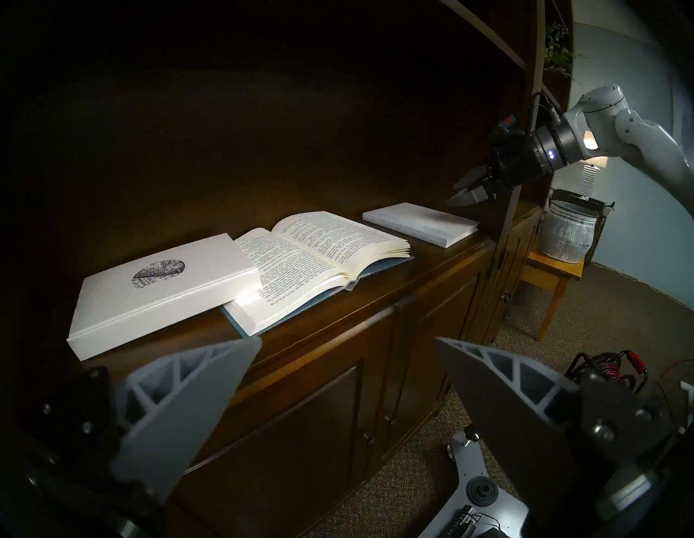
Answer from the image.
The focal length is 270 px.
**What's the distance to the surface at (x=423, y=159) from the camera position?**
75.3 cm

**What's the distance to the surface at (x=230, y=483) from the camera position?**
28.1 cm

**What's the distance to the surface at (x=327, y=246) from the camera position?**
43.7 cm

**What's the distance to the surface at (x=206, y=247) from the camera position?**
40.0 cm

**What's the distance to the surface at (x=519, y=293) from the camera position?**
180.1 cm

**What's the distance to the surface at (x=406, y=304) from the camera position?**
40.3 cm

